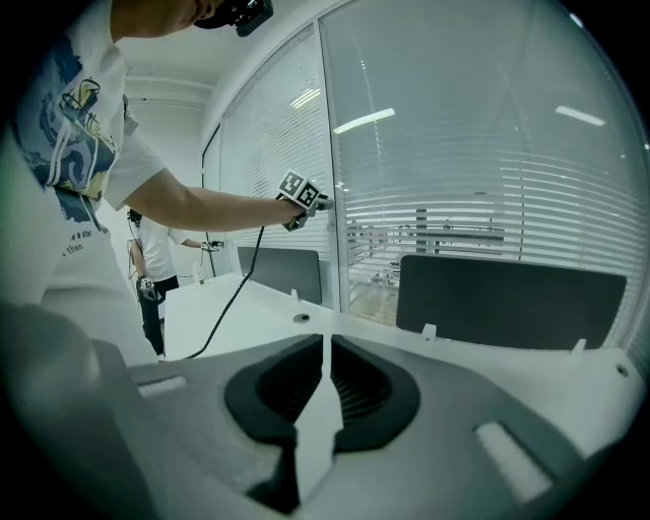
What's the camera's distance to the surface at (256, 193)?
Approximately 83.8 cm

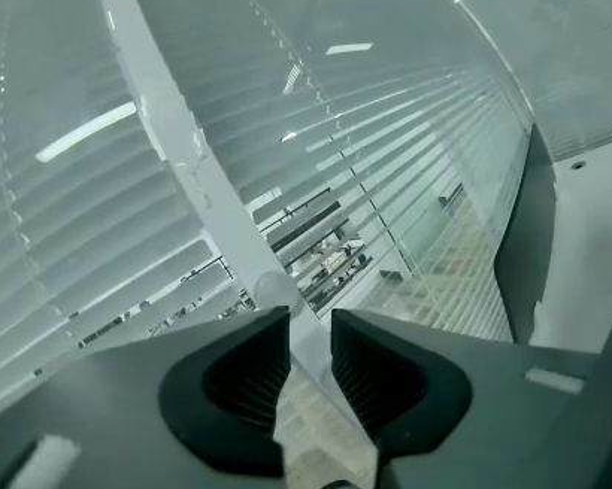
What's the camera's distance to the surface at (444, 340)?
Approximately 7.2 cm

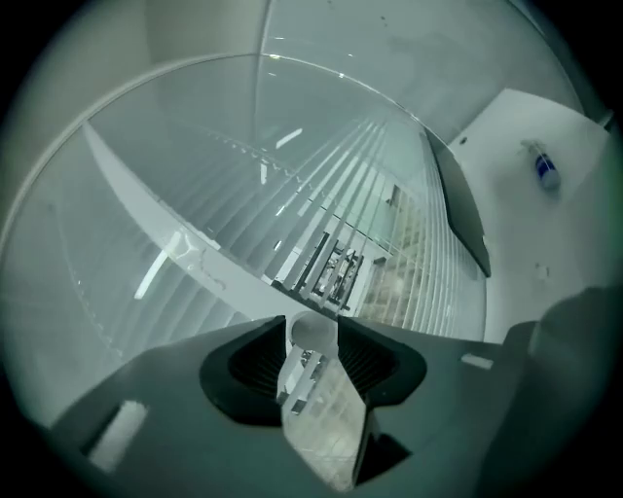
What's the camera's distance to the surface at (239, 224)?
Approximately 16.4 cm

